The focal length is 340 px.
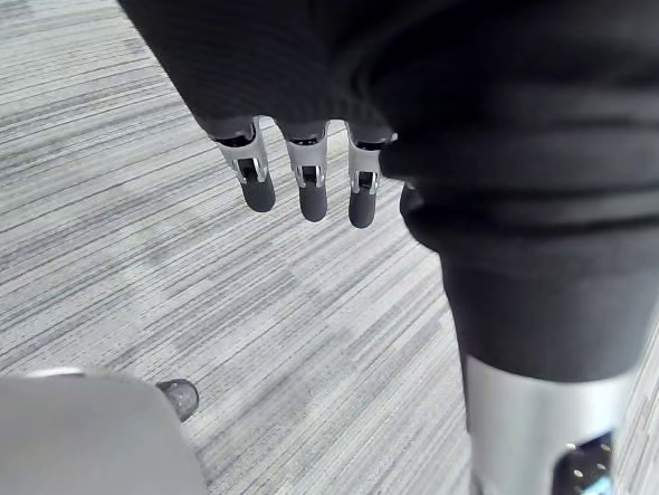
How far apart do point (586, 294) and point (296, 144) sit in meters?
0.126

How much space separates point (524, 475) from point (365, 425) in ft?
2.096

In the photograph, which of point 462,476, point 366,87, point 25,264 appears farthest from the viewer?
point 462,476

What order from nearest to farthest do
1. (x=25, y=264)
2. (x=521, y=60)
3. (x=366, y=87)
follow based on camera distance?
(x=521, y=60) → (x=366, y=87) → (x=25, y=264)

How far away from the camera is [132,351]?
1.664 ft

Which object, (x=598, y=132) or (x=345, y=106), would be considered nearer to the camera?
(x=598, y=132)

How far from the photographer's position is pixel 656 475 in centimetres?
102.6

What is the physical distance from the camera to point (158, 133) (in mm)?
587

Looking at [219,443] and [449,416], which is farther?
[449,416]

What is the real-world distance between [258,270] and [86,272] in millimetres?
242

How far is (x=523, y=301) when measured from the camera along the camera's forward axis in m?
0.062

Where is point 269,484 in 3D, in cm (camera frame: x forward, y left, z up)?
(54.7, 9.5, -38.0)

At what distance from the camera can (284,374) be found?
0.590 m

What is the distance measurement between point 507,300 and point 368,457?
0.681 meters

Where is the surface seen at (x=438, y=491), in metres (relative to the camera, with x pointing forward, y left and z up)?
(0.678, -0.223, -0.499)

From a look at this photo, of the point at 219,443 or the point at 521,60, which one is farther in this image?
the point at 219,443

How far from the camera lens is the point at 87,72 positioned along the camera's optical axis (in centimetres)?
56.4

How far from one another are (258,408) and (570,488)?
567mm

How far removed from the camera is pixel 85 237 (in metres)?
0.515

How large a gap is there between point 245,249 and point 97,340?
0.242 metres

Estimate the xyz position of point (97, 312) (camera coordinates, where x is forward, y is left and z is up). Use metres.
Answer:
(0.501, 0.326, -0.092)

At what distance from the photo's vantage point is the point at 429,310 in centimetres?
76.6

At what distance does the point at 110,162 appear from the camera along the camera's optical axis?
549 millimetres
